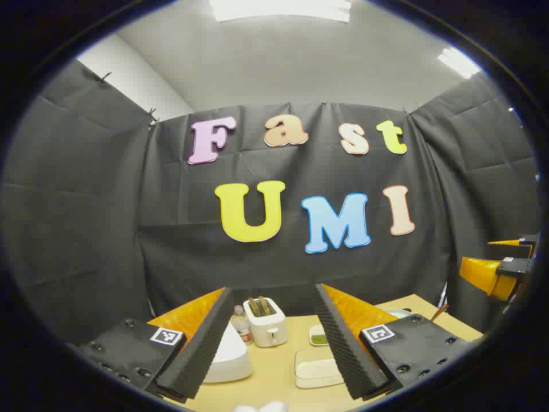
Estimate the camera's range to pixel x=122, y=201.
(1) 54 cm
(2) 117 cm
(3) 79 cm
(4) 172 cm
3
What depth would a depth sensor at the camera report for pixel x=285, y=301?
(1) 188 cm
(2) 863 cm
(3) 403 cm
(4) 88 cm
4
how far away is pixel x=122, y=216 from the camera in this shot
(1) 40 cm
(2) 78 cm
2
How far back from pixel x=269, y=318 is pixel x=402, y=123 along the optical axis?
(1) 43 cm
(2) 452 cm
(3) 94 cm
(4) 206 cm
1
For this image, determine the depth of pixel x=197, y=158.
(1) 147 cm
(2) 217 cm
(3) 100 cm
3
